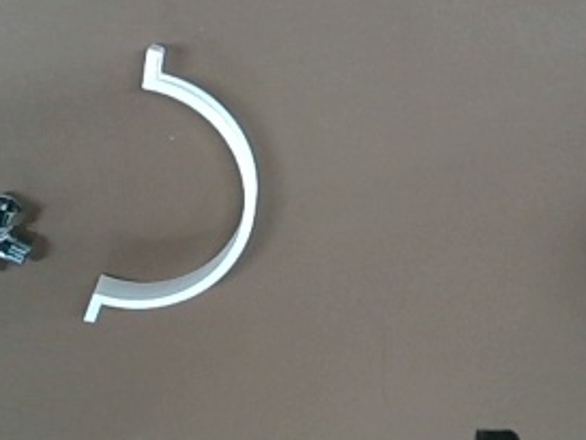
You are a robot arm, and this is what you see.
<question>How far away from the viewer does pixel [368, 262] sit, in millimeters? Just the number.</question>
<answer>582</answer>
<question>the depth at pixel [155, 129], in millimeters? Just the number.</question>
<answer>548</answer>
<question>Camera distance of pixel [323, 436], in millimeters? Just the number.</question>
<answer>630</answer>
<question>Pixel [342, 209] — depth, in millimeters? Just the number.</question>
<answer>568</answer>
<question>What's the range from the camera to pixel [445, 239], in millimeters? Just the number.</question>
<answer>576</answer>
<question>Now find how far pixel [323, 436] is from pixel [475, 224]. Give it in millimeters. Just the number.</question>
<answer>196</answer>
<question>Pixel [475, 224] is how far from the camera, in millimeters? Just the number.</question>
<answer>572</answer>
